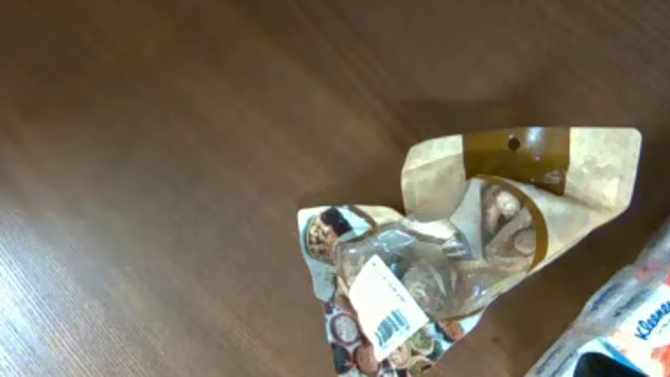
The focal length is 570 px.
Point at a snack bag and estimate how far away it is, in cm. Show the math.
Pixel: (510, 189)
Edge pixels: (324, 316), (638, 138)
Span in pixels = sqrt((638 - 324)**2 + (316 - 138)**2) = 361 px
Real span ~ 20.6 cm
Depth = focal length * real span / span in pixels = 570 * 20.6 / 361 = 32.5 cm
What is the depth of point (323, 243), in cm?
39.7
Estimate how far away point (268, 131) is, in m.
0.43
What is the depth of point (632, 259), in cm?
37.6
